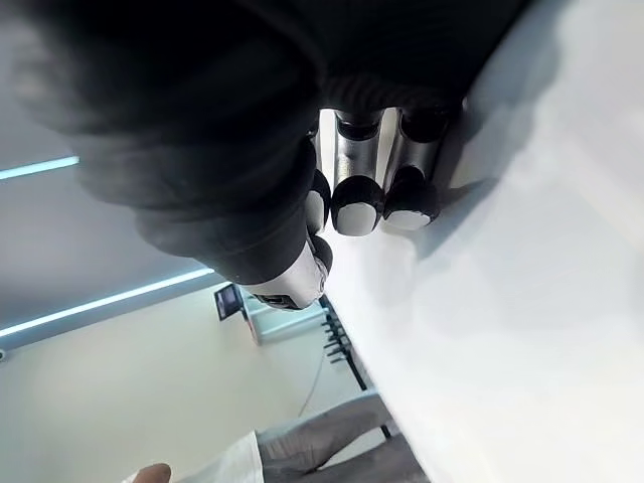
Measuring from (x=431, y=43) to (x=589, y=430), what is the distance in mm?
103

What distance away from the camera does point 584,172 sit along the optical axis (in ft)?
0.199

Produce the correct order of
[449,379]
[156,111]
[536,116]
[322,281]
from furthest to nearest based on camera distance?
[449,379] → [322,281] → [536,116] → [156,111]

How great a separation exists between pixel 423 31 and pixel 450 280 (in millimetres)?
78

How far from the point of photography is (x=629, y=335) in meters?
0.063

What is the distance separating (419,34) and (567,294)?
0.067 metres

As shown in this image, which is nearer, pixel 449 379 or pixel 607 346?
pixel 607 346

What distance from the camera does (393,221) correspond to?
104 mm

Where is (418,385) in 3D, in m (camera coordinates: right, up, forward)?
(0.055, -0.070, 0.162)

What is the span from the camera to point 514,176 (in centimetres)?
7.4

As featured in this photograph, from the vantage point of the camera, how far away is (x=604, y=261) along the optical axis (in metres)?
0.063

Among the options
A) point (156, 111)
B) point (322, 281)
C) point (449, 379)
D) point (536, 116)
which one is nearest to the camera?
point (156, 111)

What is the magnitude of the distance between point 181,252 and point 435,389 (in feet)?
0.451

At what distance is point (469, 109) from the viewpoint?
0.080m

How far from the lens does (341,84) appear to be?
7.0cm

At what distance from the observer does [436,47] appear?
6.5cm

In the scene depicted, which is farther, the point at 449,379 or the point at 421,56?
the point at 449,379

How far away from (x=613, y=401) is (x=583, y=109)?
6.7cm

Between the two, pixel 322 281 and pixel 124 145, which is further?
pixel 322 281

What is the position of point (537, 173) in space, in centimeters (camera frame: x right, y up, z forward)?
(5.1, 1.8, 6.9)

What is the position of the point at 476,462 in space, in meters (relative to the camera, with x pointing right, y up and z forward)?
(0.072, -0.093, 0.136)

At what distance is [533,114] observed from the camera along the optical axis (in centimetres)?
6.6

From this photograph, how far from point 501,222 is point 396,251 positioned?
2.20 inches
